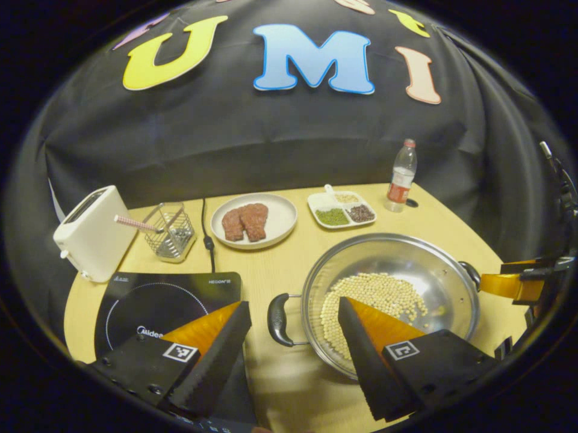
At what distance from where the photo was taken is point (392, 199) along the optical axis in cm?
47.6

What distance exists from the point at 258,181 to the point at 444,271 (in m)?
0.56

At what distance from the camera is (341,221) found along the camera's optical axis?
0.45 metres

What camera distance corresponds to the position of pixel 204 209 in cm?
54.0

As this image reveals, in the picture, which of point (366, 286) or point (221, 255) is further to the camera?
point (221, 255)

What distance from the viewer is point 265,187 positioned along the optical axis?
0.61 metres

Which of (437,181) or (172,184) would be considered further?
(437,181)

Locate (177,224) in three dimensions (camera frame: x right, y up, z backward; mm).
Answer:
(-274, -20, -418)

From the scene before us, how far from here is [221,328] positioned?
4.28 inches

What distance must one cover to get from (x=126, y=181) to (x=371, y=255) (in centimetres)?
75.8

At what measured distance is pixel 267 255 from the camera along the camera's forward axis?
387 millimetres

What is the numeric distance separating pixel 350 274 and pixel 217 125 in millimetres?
525

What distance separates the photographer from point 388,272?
0.31 m

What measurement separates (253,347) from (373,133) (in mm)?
692

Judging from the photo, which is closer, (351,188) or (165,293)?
(165,293)

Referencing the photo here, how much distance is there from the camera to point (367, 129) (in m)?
0.52

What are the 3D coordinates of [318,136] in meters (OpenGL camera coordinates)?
(0.088, 0.269, -0.521)

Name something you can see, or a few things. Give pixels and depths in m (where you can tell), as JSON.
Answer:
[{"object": "wire basket", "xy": [170, 231]}, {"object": "white toaster", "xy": [91, 240]}, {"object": "water bottle", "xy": [401, 177]}, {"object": "black induction cooktop", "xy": [163, 298], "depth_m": 0.228}, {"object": "black cable", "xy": [207, 237]}, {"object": "divided dish", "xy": [344, 210], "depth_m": 0.487}]
